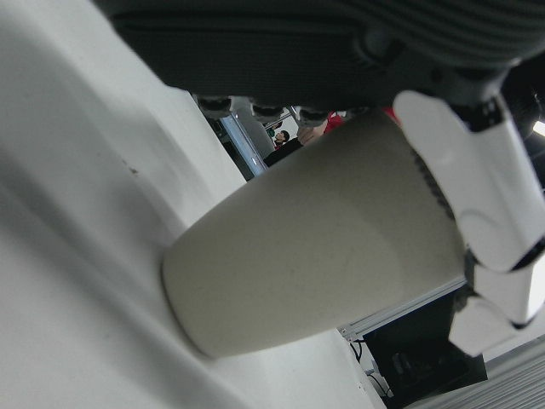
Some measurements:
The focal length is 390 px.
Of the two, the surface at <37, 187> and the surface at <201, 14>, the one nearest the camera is the surface at <201, 14>.
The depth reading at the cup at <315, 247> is twelve centimetres.
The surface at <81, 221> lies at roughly thirteen centimetres from the camera.
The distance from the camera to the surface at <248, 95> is nine centimetres.
